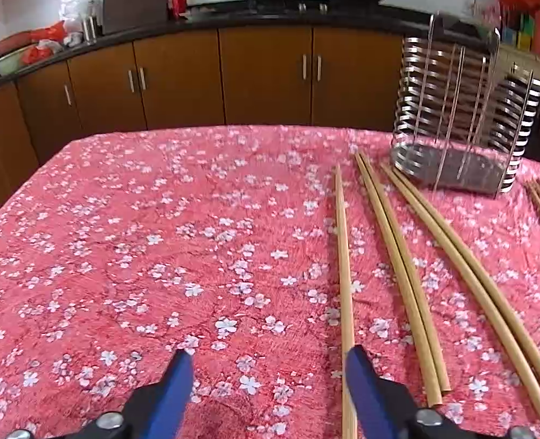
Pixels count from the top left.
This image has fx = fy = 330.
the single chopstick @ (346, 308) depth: 17.4 centimeters.
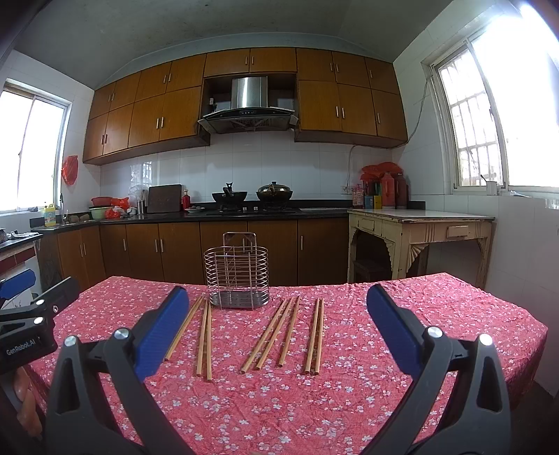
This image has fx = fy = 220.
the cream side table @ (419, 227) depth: 80.7 centimeters.
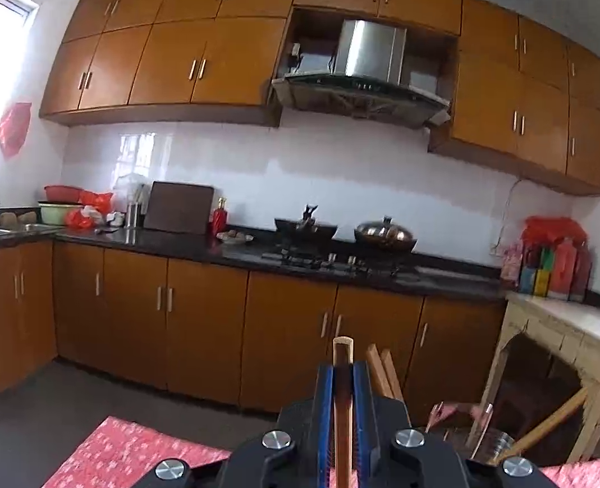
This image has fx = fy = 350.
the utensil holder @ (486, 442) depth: 32.2 centimeters.
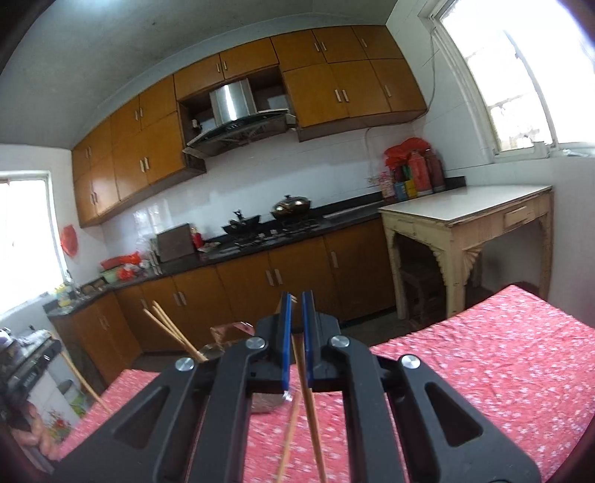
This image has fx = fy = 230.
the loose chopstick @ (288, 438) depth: 26.5 centimeters.
